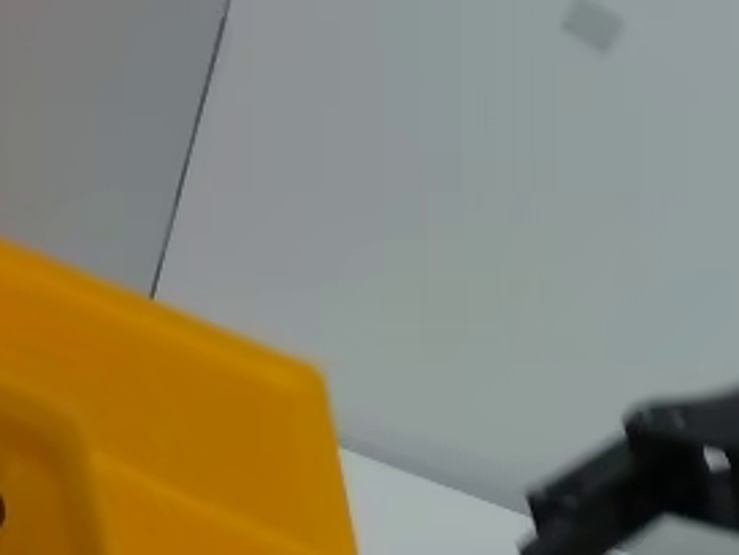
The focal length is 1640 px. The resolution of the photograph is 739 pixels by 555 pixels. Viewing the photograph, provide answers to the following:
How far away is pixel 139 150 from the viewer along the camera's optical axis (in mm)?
874

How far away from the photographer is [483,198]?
2.926 feet

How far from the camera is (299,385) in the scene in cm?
56.3

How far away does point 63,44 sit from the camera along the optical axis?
0.76 meters

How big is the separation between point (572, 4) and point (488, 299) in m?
0.16

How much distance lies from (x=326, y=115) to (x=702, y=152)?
204mm

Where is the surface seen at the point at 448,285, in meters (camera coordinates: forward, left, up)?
(0.901, -0.043, -0.004)

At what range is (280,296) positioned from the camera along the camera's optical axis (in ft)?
3.04

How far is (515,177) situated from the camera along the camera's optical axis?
2.906 feet

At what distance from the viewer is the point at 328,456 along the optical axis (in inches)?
22.23

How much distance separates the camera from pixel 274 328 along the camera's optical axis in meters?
0.93

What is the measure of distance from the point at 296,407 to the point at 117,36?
1.020 ft

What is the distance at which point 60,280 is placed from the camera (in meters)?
0.61

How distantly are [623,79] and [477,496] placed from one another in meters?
0.24

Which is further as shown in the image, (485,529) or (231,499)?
(485,529)

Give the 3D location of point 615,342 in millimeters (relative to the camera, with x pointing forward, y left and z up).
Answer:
(879, -131, -35)

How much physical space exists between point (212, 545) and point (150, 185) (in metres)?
0.36

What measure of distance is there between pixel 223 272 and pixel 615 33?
0.25 meters

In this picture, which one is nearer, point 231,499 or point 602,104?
point 231,499

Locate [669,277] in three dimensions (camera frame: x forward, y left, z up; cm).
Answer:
(86.9, -15.8, 0.0)
